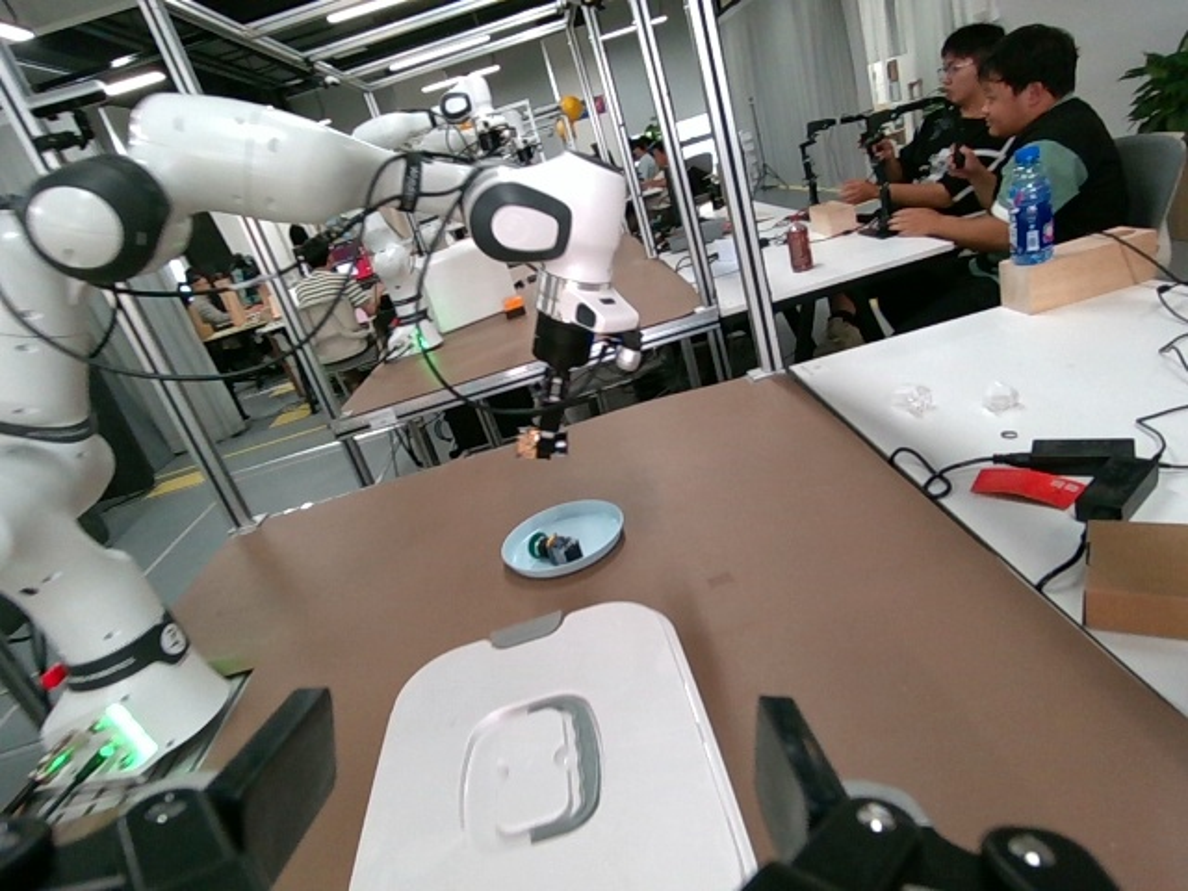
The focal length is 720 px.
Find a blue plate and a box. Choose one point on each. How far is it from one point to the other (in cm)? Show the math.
Blue plate: at (587, 520), depth ≈ 110.3 cm
Box: at (1136, 583), depth ≈ 63.5 cm
Difference across the image ≈ 49.8 cm
Depth difference = 110.3 - 63.5 = 46.8 cm
Total distance = √(difference across the image² + depth difference²) = √(49.8² + 46.8²) = 68.3 cm
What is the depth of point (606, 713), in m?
0.501
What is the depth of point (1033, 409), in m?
1.059
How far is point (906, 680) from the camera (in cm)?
65.6
